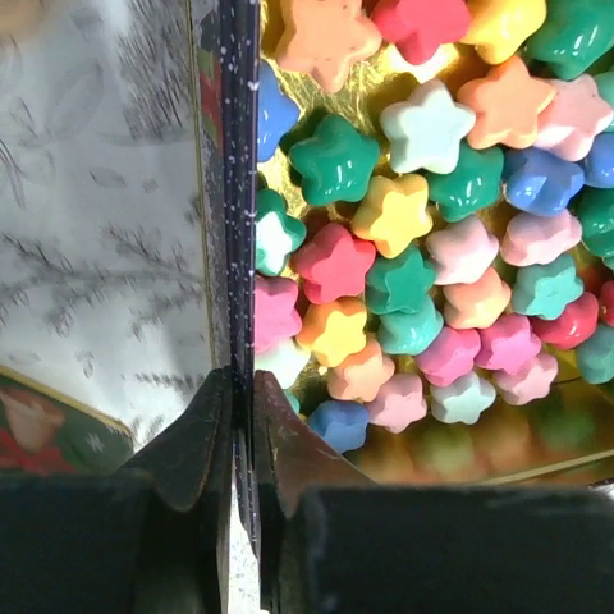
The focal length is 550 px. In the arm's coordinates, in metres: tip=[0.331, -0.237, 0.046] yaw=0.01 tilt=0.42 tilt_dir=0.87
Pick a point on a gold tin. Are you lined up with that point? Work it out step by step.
Gold tin: pixel (599, 434)
Spot straight below the gripper: (220, 327)
Gap right in the picture: about 0.136 m
Gap up in the picture: about -0.051 m
Picture right, in the arm's axes = (cos(yaw), sin(yaw)) = (cos(0.01), sin(0.01)) = (1.000, 0.010)
Picture up, in the arm's axes = (-sin(yaw), cos(yaw)) = (-0.010, 1.000)
Move = gap right * picture right + gap up * picture up = 0.136 * (1.000, 0.010) + (-0.051) * (-0.010, 1.000) = (0.137, -0.050) m
Target = tip + move = (0.331, -0.237) + (0.137, -0.050) = (0.468, -0.287) m
Distance to move = sqrt(0.137^2 + (-0.050)^2) = 0.146 m
Lined up (within 0.02 m)? 0.146 >= 0.02, so no
